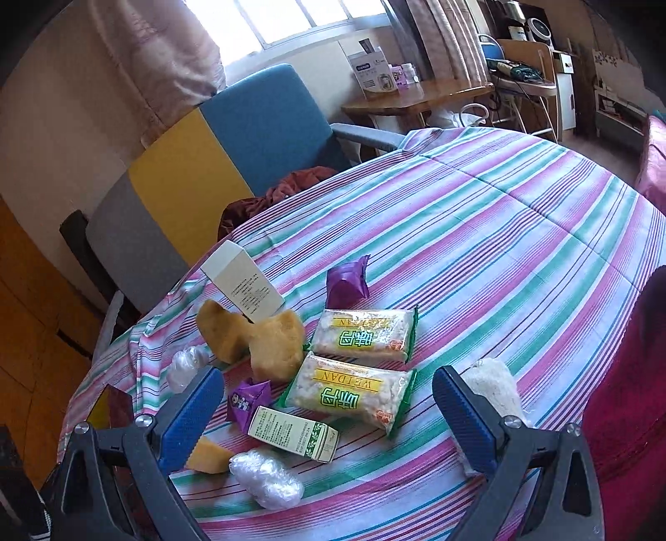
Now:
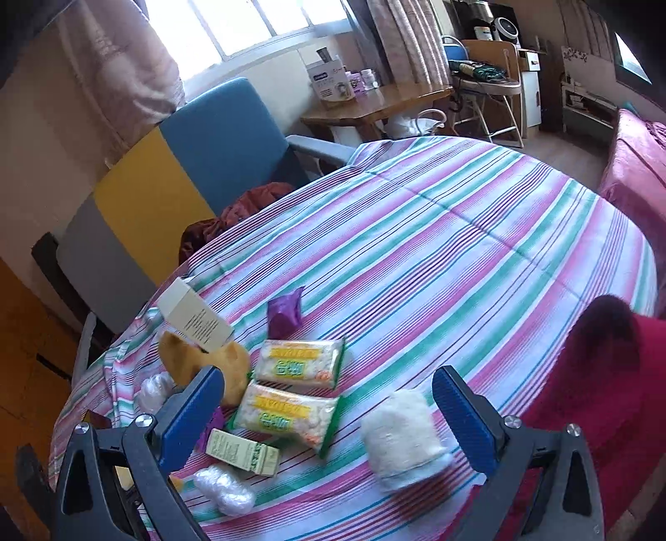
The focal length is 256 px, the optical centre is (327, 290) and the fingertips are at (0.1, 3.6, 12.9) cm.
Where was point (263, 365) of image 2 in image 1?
[322, 336]
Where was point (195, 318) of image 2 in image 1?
[245, 283]
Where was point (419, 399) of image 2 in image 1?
[504, 368]
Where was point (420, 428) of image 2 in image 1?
[510, 397]
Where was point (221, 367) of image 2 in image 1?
[273, 337]
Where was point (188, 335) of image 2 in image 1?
[235, 301]
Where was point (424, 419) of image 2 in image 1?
[512, 388]
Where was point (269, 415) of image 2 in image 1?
[333, 390]
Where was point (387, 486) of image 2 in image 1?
[463, 471]
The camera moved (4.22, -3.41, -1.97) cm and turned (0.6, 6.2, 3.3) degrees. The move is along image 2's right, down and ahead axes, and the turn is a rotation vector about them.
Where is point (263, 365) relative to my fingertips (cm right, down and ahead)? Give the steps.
In image 1: (322, 336)
Lens distortion: too large to triangulate
Depth by eye ≈ 26.6 cm
Right of the camera ≈ -7.0 cm
Down from the camera ≈ 8.2 cm
From the fingertips = (right, down, depth) − fingertips = (-7.0, 8.2, 26.6) − (0.1, 3.6, 12.9) = (-7.1, 4.6, 13.7) cm
Would the fingertips close on that exact spot? no
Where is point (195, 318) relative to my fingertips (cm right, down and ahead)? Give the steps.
In image 1: (245, 283)
Lens distortion: too large to triangulate
Depth by eye ≈ 28.9 cm
Right of the camera ≈ -16.5 cm
Down from the camera ≈ 3.5 cm
From the fingertips = (right, down, depth) − fingertips = (-16.5, 3.5, 28.9) − (0.1, 3.6, 12.9) = (-16.6, -0.1, 16.0) cm
Would the fingertips close on that exact spot? no
